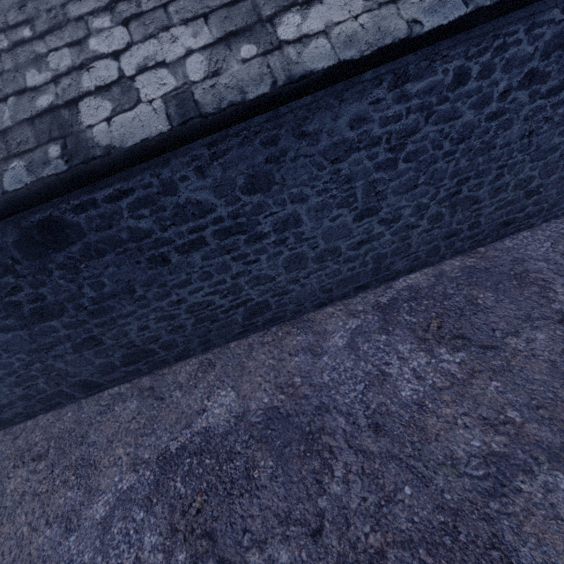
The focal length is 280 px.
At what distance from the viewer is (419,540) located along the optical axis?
7.22 feet

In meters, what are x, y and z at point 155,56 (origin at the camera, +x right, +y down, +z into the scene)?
(-1.14, -2.03, 2.55)

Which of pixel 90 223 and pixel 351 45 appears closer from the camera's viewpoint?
pixel 351 45

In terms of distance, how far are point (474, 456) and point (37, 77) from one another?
5235 mm

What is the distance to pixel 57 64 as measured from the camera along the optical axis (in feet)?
8.59

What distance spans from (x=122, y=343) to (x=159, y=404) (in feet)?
3.26

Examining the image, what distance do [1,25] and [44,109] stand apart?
41.9 inches

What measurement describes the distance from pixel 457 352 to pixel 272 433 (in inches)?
89.3

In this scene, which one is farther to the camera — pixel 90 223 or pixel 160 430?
pixel 160 430

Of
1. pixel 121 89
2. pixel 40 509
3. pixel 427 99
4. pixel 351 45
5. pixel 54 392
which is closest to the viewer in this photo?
pixel 351 45

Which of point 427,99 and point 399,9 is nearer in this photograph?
point 399,9

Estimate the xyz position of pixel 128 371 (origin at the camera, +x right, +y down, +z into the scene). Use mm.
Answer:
(-2339, 1360, 4289)

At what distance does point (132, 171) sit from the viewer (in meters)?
2.74

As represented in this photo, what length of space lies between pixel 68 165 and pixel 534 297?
202 inches

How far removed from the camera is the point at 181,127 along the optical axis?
7.93 feet

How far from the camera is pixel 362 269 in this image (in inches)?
159

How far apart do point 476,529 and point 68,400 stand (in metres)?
5.32

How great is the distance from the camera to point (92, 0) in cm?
268

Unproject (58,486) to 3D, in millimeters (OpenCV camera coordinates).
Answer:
(-2756, 2516, 3479)

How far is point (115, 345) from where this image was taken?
3947 millimetres

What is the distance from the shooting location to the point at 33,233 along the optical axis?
9.41 ft

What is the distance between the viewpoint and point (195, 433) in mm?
3439

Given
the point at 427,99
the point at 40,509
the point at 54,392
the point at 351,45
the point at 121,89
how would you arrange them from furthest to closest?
the point at 54,392 > the point at 40,509 > the point at 427,99 > the point at 121,89 > the point at 351,45
